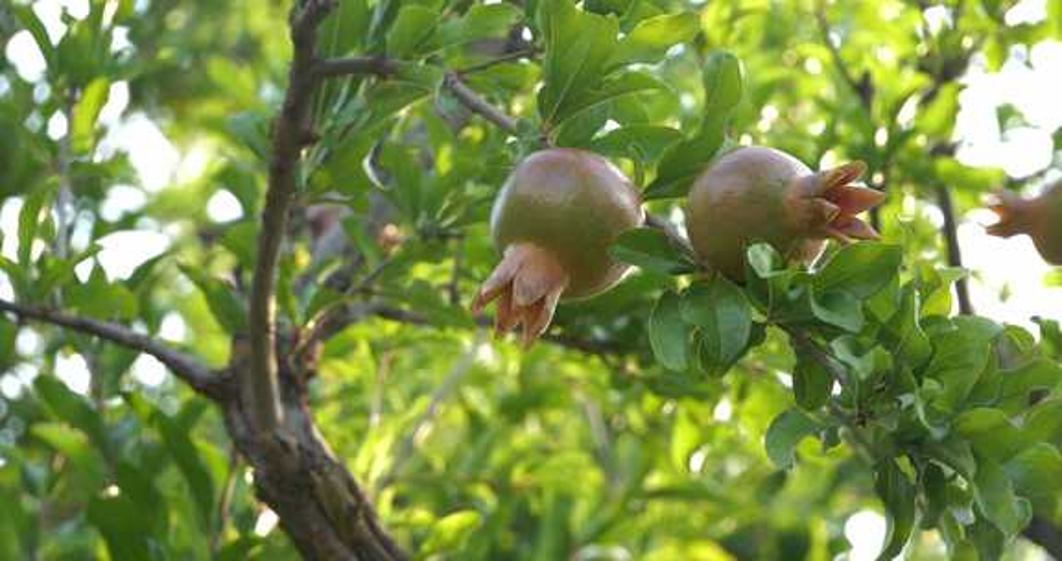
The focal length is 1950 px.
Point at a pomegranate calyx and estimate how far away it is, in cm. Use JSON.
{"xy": [524, 290], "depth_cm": 81.2}
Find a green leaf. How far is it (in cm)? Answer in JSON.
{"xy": [708, 131], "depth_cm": 86.4}
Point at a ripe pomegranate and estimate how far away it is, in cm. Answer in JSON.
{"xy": [773, 207], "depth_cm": 79.9}
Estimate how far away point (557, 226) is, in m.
0.81
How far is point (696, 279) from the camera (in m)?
0.83
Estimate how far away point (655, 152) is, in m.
0.90
